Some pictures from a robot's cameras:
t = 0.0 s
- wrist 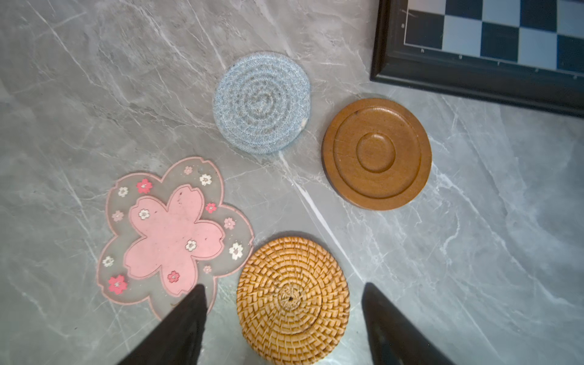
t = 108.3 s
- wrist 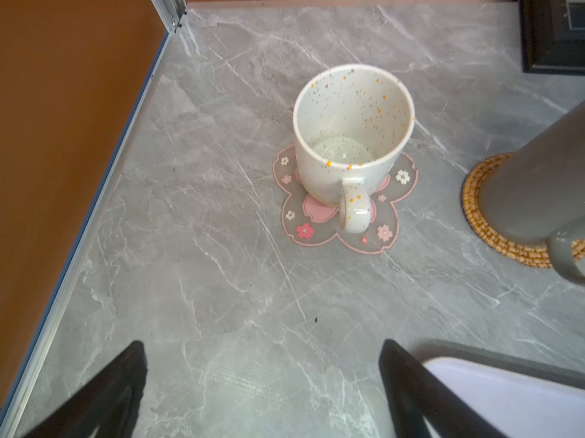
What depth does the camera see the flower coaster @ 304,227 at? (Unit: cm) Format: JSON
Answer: {"value_cm": 26.9}
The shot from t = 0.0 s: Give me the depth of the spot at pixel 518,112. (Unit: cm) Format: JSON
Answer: {"value_cm": 22.5}
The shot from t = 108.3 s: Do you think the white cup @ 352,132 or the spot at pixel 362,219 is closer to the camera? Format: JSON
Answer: {"value": "spot at pixel 362,219"}
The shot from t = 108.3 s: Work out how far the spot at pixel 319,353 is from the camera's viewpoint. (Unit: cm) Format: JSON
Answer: {"value_cm": 23.6}
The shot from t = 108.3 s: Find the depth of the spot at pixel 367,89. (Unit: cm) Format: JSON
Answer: {"value_cm": 22.0}
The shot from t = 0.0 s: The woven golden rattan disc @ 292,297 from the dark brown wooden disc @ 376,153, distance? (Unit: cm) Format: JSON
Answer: {"value_cm": 15.9}
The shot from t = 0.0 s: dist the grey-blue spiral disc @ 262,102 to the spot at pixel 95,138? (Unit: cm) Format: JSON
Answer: {"value_cm": 18.2}
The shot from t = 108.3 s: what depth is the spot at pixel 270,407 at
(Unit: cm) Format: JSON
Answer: {"value_cm": 22.6}
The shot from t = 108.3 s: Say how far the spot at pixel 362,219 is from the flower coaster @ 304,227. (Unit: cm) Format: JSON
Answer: {"value_cm": 9.5}
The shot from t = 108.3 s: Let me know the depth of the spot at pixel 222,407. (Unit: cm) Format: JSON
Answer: {"value_cm": 22.6}
